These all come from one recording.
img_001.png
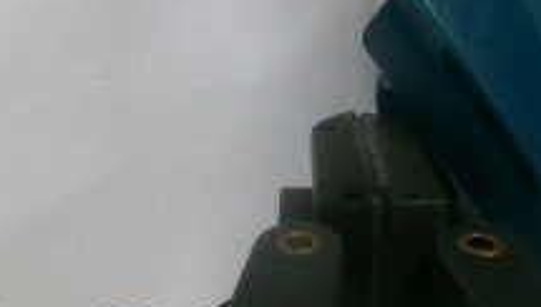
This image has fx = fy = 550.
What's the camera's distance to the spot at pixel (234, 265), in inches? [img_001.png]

roughly 5 in

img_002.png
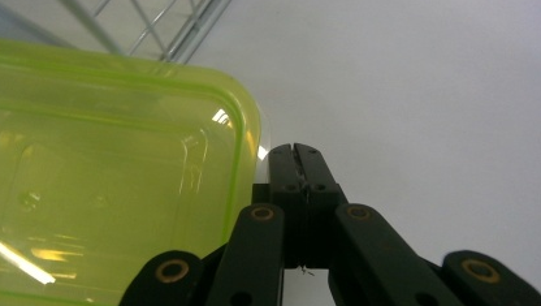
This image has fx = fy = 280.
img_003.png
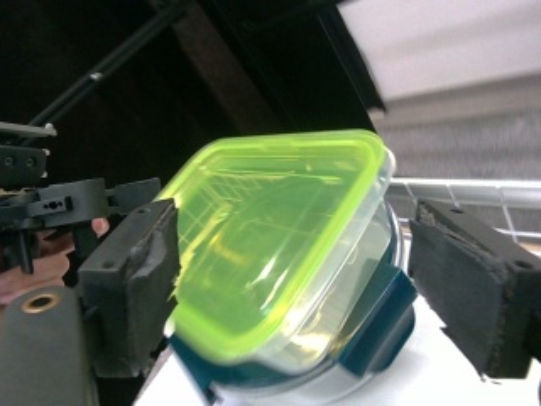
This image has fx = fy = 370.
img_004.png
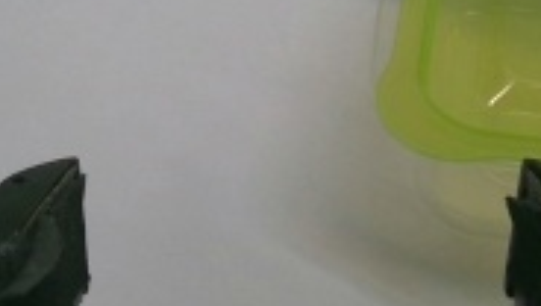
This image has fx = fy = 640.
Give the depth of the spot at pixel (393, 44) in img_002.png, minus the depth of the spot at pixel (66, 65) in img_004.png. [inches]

-3 in

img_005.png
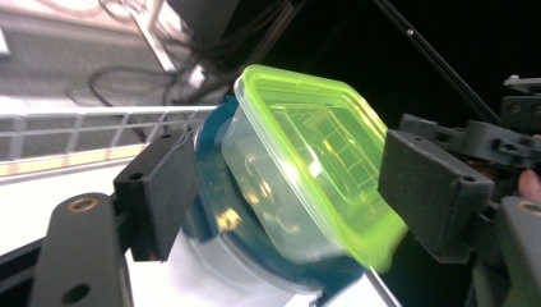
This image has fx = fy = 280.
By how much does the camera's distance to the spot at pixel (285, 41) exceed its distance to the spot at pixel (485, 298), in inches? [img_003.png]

roughly 50 in

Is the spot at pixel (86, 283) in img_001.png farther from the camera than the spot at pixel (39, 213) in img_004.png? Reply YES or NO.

YES

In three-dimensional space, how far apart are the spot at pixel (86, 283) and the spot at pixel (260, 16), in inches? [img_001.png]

roughly 3 in

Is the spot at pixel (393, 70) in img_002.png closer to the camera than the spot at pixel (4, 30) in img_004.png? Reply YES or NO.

YES

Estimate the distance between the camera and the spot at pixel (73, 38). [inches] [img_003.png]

roughly 42 in

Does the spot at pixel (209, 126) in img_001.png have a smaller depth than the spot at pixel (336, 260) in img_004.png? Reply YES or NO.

YES

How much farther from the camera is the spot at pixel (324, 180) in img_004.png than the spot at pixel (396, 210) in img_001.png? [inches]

5 in

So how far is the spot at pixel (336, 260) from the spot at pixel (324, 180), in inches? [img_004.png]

roughly 1 in

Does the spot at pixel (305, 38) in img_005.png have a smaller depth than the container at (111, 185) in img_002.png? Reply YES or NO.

NO

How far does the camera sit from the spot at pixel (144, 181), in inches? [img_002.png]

roughly 5 in

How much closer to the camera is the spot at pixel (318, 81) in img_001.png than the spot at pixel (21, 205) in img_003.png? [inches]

3 in

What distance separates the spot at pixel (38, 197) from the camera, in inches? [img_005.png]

roughly 7 in

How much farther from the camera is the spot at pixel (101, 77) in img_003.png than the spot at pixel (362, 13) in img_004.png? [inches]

32 in

